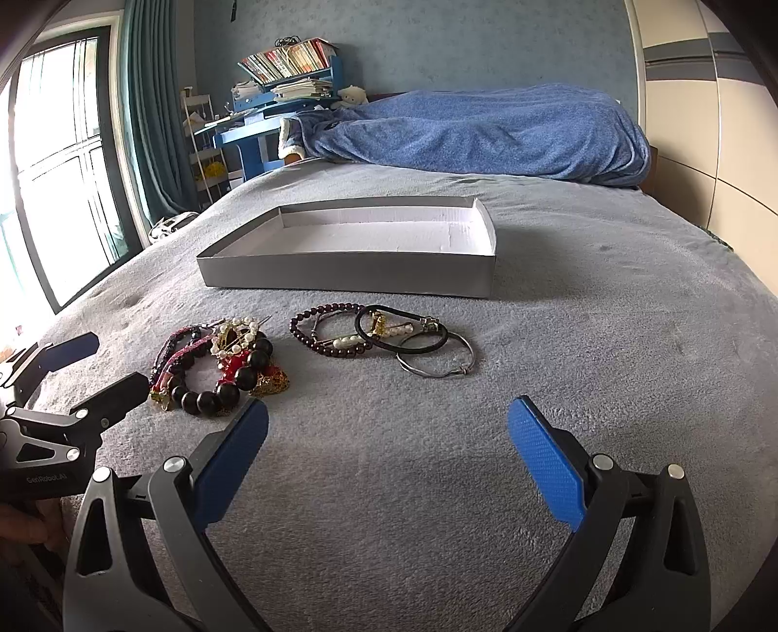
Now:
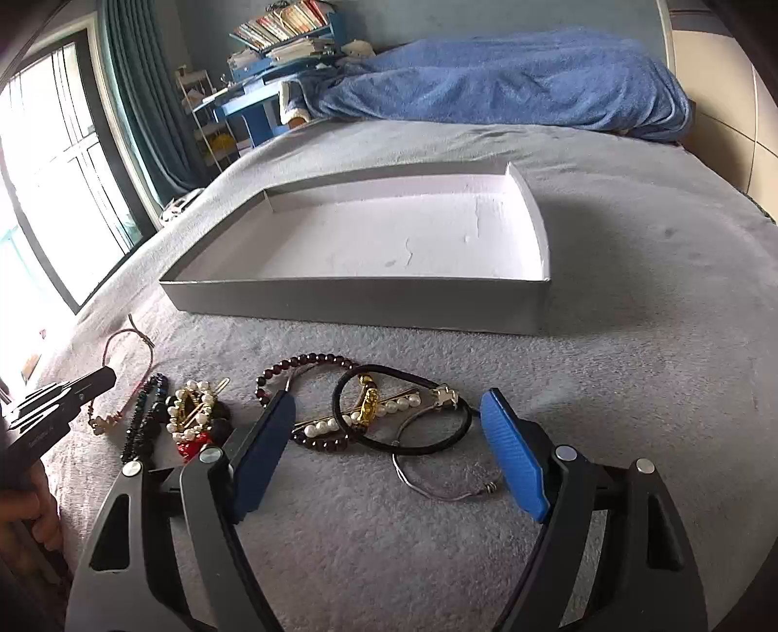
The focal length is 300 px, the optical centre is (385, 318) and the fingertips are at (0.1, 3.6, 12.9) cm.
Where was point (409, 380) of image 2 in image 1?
[404, 316]
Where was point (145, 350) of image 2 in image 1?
[172, 313]
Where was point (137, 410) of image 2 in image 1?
[169, 351]
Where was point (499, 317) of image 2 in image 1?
[462, 283]
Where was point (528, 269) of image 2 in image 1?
[482, 253]
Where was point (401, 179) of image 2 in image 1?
[392, 208]
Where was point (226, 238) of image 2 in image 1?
[247, 239]
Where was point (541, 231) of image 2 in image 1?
[492, 232]
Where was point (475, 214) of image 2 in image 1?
[448, 234]
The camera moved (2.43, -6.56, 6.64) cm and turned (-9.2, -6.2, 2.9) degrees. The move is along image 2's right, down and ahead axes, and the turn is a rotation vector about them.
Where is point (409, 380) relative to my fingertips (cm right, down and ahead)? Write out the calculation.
Same point in image 1: (404, 316)
Lens distortion: small
Corrected for the turn = (404, 316) rotated by (9.2, 6.2, -2.9) degrees = (436, 265)
Parallax in y = 265 - 380 = -115 px
Pixels from centre = 265 - 318 = -53 px
Depth = (focal length * move down - pixels from centre * move ahead) / parallax = (300 * (-6.56) - (-53) * 6.64) / (-115) = (-1968 - (-351.92)) / (-115) = -1616.08 / (-115) = 14.1 cm
Right of the camera = (x - centre x) * depth / focal length = (409 - 385) * 14.1 / 300 = 1.1 cm
Down from the camera = (y - centre y) * depth / focal length = (380 - 318) * 14.1 / 300 = 2.9 cm
Offset = (right, down, depth) - fingertips = (1.1, 2.9, 14.1) - (0.1, 3.6, 12.9) = (1.0, -0.7, 1.2) cm
Between the fingers? maybe
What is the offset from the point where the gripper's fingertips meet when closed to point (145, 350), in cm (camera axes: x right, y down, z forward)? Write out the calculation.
Same point in image 1: (172, 313)
Lens distortion: too large to triangulate
Depth by eye ≈ 20.8 cm
Right of the camera ≈ -21.9 cm
Down from the camera ≈ 2.9 cm
Offset = (right, down, depth) - fingertips = (-21.9, 2.9, 20.8) - (0.1, 3.6, 12.9) = (-22.0, -0.7, 7.9) cm
Between the fingers? no
